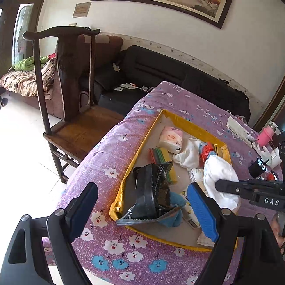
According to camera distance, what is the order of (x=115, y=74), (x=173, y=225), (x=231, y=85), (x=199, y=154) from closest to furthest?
1. (x=173, y=225)
2. (x=199, y=154)
3. (x=115, y=74)
4. (x=231, y=85)

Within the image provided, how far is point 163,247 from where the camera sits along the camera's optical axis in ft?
0.512

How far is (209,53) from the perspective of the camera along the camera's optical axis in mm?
1329

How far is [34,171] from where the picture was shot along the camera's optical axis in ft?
2.766

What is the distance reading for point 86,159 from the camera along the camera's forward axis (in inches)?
10.09

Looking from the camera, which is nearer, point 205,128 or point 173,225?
point 173,225

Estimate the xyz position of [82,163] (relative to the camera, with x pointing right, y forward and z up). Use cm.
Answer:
(-12.2, 25.4, -4.1)

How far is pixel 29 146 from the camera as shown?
980 mm

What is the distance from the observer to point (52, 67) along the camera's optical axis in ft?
2.906

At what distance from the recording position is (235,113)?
1444 millimetres

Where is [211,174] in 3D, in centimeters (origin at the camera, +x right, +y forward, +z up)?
(11.1, 19.1, -4.9)

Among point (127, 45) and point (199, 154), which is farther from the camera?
point (127, 45)

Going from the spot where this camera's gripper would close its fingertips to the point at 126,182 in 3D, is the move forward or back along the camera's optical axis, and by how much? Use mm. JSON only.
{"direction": "forward", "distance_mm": 60}

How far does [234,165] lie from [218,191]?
11.20 inches

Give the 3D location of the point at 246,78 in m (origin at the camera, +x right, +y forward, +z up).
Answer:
(1.475, 1.317, 0.936)

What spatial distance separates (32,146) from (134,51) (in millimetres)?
1572

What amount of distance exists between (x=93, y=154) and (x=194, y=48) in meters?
1.839

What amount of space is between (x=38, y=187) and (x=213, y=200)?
1146 millimetres

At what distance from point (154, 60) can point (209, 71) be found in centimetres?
76.2

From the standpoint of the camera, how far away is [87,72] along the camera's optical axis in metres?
1.156

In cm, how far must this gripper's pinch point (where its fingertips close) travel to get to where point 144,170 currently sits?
6.9

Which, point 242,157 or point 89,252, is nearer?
point 89,252

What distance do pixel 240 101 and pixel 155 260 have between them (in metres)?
1.948

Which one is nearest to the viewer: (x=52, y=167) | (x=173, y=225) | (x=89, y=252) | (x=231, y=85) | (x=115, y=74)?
(x=89, y=252)

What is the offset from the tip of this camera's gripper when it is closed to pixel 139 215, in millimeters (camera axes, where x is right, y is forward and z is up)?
(-4, 3, -40)

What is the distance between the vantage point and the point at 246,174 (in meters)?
0.365

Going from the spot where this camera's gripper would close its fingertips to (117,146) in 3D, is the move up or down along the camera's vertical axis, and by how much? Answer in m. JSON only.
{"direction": "up", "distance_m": 0.032}
